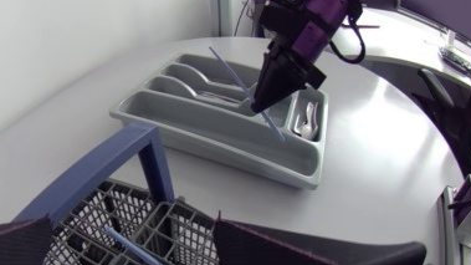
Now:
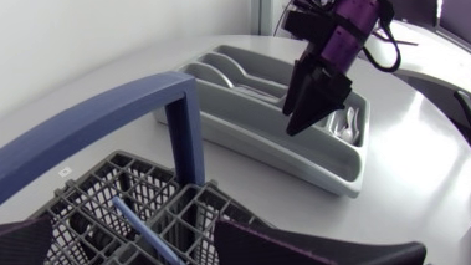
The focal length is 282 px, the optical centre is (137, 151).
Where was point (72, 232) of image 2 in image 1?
[70, 249]
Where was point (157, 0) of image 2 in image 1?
[119, 12]
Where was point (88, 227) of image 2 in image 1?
[83, 244]
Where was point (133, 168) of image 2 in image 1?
[115, 190]
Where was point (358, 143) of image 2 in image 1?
[316, 138]
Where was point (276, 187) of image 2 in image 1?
[241, 187]
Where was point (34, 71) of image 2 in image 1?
[8, 94]
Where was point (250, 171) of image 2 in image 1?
[216, 174]
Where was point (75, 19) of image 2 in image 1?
[42, 40]
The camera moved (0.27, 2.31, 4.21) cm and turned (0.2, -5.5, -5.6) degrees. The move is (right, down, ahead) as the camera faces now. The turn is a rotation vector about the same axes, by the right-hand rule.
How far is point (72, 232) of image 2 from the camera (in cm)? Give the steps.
Match in image 1: (70, 249)
Lens distortion: too large to triangulate
Depth ~ 18.2 cm
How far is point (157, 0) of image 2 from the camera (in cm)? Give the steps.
Match in image 1: (119, 12)
Lens distortion: too large to triangulate
Depth ~ 75.7 cm
